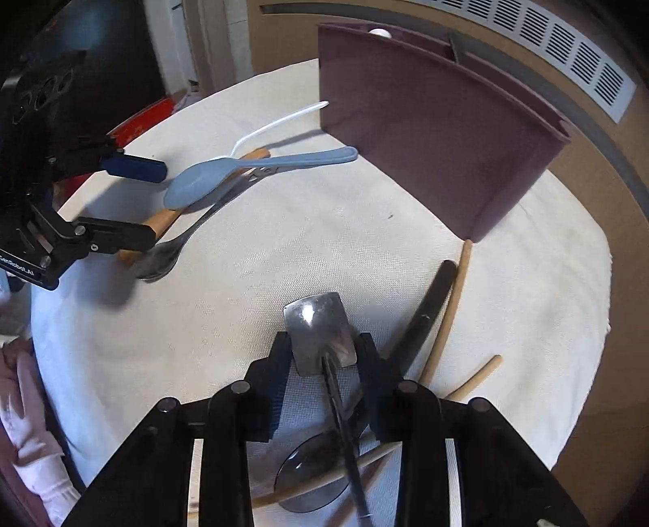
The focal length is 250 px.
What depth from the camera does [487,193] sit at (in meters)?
0.107

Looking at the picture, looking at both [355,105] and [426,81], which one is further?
[355,105]

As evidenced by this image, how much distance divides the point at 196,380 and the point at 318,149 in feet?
0.584

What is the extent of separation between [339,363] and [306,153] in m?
0.148

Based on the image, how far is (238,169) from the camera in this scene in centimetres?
15.5

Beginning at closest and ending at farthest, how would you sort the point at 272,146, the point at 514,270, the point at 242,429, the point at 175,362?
the point at 242,429 < the point at 175,362 < the point at 514,270 < the point at 272,146

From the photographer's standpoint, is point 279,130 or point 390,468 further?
point 279,130

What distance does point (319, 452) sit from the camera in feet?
0.302

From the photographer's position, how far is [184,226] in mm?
145

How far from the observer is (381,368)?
0.088m

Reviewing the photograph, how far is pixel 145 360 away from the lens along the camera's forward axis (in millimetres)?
107

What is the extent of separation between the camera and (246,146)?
7.16 inches

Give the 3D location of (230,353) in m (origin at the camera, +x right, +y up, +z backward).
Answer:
(-0.045, -0.038, -0.113)

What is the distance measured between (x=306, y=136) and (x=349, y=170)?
0.058 metres

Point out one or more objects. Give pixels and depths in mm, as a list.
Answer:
- dark stick [426, 312]: 122 mm
- flat metal blade [321, 333]: 111 mm

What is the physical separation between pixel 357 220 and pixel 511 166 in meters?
0.095

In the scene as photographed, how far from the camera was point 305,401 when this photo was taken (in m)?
0.104

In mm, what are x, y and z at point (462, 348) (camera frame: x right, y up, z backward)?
(74, -39, -114)
